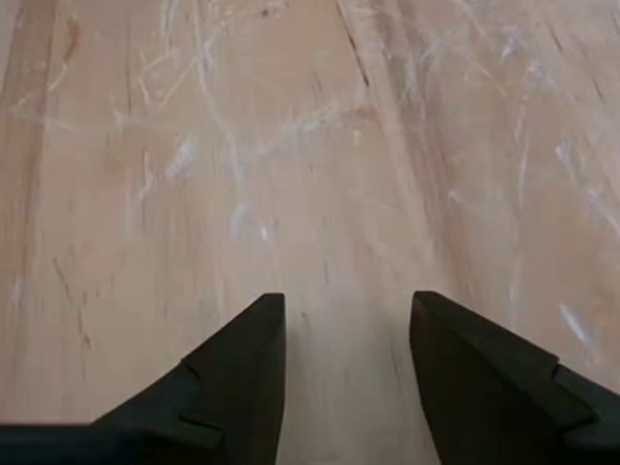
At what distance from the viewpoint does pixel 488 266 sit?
118 millimetres

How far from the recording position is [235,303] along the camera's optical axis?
0.394ft

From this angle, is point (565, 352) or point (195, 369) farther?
point (565, 352)

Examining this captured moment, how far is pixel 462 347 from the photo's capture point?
82 millimetres

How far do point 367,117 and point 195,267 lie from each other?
56mm

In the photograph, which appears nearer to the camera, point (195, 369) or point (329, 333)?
point (195, 369)

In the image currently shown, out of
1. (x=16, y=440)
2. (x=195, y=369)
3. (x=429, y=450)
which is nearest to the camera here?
(x=16, y=440)

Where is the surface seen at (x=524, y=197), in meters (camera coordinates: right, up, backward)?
(0.047, 0.008, -0.125)

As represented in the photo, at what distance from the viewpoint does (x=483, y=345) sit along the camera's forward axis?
0.268 feet

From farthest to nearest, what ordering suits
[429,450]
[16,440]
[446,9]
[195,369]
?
[446,9] → [429,450] → [195,369] → [16,440]

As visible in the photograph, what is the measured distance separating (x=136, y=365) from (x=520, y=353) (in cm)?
7.6

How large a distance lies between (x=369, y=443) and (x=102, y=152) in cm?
9.7

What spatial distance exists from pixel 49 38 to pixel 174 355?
0.365 ft

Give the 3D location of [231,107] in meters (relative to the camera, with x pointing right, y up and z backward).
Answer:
(-0.021, 0.033, -0.145)

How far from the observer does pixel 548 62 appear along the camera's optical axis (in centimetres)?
14.1

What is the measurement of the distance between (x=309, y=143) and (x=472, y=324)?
6.5 cm

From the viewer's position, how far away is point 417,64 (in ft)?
0.48

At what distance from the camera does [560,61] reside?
5.55 inches

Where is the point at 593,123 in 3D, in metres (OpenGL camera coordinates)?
(0.066, 0.025, -0.132)

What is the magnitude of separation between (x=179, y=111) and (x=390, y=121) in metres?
0.06

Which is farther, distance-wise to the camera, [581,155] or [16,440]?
[581,155]

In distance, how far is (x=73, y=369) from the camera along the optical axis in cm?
11.7

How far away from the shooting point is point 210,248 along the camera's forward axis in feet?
0.42
